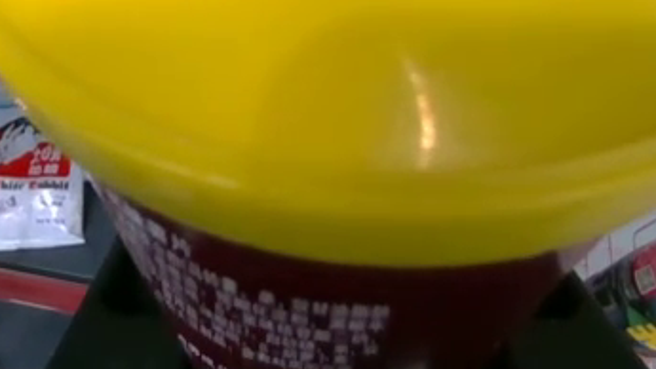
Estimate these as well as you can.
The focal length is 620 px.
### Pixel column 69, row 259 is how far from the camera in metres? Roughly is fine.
0.66 m.

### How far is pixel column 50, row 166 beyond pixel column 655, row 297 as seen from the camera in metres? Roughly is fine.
0.26 m.

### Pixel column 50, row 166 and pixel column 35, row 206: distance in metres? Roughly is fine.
0.05 m.

